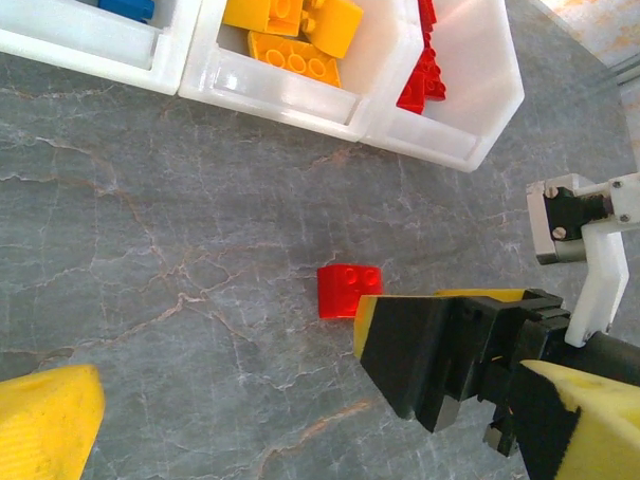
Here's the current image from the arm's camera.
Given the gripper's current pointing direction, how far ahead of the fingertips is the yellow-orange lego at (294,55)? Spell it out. Twenty-two centimetres.
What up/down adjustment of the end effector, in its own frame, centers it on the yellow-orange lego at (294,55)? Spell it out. Up by six centimetres.
